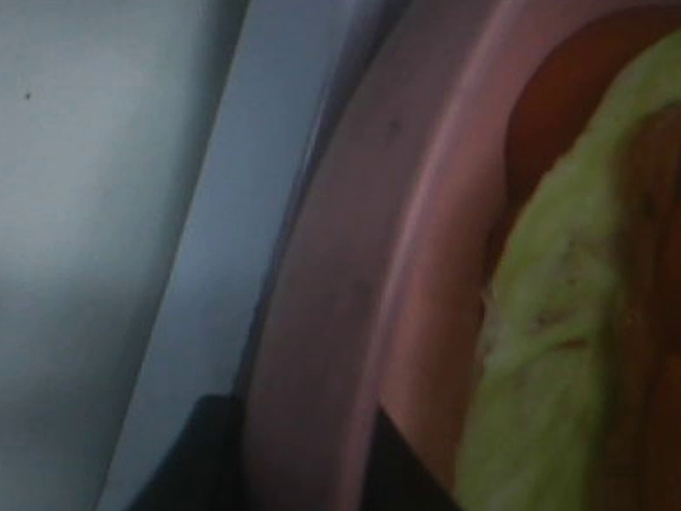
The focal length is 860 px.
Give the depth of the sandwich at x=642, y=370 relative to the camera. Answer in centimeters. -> 12.8 cm
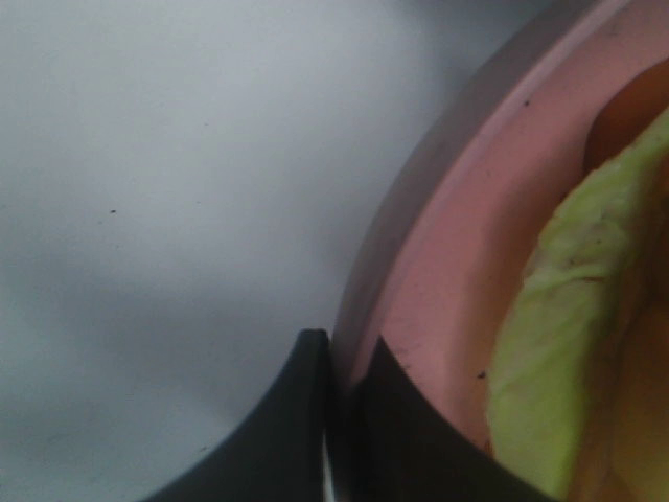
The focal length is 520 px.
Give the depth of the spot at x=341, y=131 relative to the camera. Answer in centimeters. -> 22.6 cm
